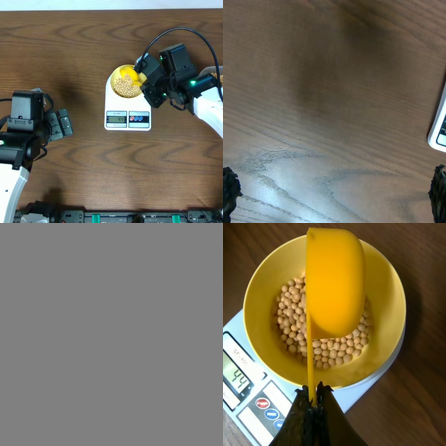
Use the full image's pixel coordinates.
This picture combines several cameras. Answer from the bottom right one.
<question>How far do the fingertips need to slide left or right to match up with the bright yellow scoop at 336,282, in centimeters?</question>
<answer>right: 1.4cm</answer>
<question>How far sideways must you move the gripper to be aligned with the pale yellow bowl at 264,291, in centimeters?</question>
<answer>left: 3.8cm</answer>
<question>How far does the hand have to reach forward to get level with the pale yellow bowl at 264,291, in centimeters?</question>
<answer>9.6cm</answer>
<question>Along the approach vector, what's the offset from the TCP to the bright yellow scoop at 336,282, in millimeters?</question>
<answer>33mm</answer>
